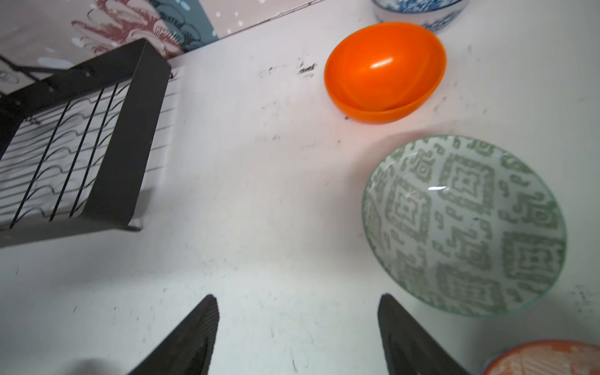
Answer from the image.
Work out where to send the fingers, relative to themselves, to reach the orange bowl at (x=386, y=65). (in metres) -> Looks like 0.096 meters to the right, 0.094 meters up and 0.205 meters forward.
